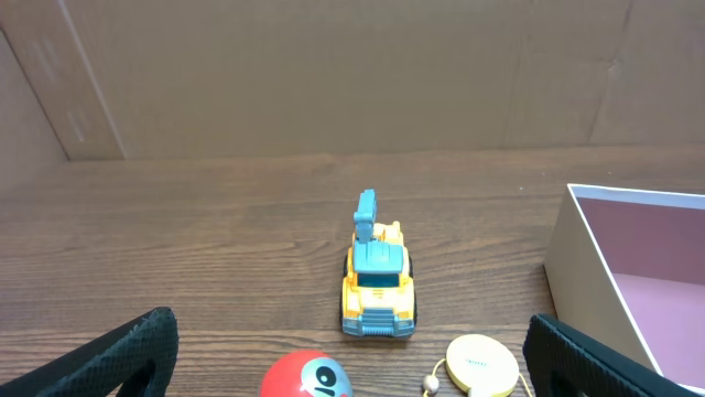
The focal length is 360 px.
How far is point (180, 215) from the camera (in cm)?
46.4
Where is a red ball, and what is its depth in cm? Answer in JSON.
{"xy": [304, 375], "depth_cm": 20.4}
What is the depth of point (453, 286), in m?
0.340
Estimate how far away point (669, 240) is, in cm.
30.9
